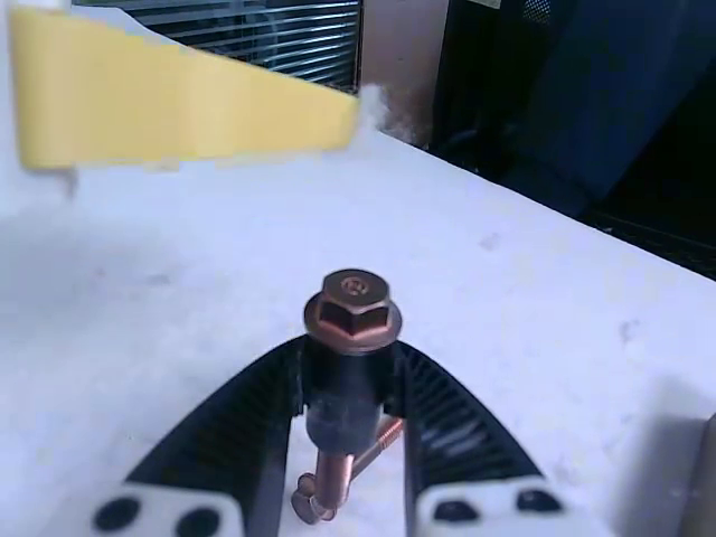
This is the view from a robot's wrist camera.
### check: width of the bolt at column 354, row 318 < 10 mm?
(A) Yes (B) No
B

### If I'm looking through this camera, how far away is the bolt at column 354, row 318?
(A) 52 mm (B) 110 mm
B

